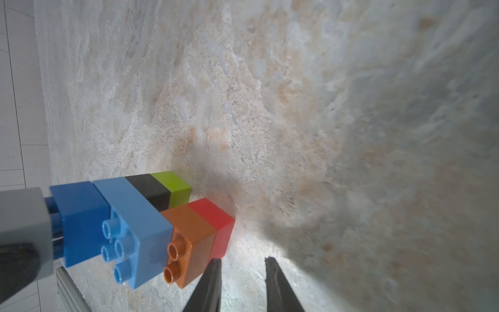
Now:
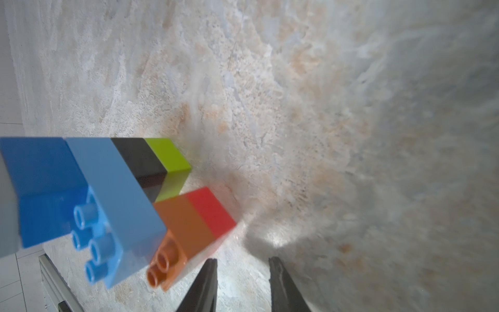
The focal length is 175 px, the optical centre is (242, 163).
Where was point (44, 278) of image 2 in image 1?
[61, 291]
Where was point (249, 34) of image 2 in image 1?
[243, 71]
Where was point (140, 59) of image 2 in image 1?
[155, 90]
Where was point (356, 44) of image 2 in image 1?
[325, 80]
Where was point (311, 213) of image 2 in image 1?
[298, 217]
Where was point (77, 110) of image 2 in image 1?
[98, 132]
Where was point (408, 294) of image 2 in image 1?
[381, 286]
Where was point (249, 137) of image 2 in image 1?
[245, 154]
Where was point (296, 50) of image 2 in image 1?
[280, 84]
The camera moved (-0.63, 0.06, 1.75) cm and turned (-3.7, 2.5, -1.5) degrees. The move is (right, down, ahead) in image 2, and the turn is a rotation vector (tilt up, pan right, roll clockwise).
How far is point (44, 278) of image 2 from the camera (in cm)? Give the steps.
In image 1: (61, 291)
Lens distortion: small, but non-square pixels can throw off triangulation
Estimated depth ≈ 49.6 cm
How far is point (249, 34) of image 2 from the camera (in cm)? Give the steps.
In image 1: (243, 71)
Lens distortion: small, but non-square pixels can throw off triangulation
Estimated depth ≈ 9.2 cm
